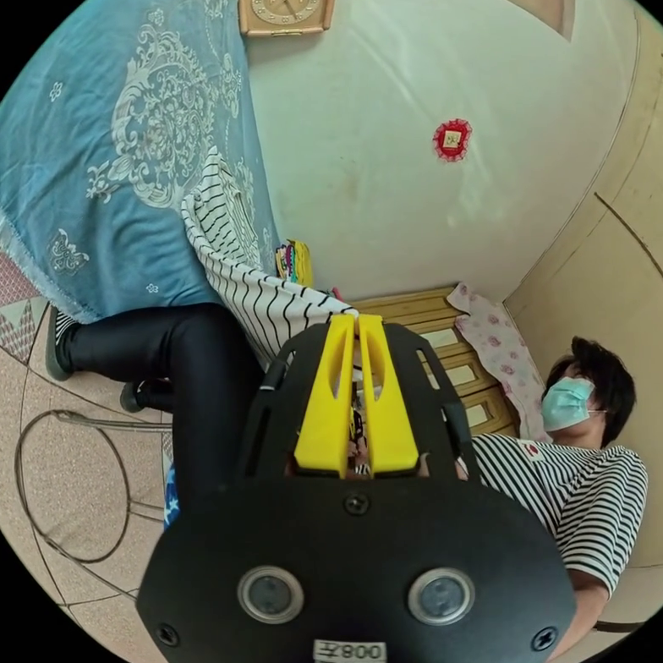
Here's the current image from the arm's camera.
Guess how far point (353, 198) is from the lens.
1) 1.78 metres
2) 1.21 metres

1)

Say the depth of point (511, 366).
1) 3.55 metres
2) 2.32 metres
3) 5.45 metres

2)

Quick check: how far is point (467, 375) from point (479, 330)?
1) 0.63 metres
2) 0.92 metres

1)

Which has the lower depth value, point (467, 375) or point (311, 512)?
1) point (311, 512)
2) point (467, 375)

1)

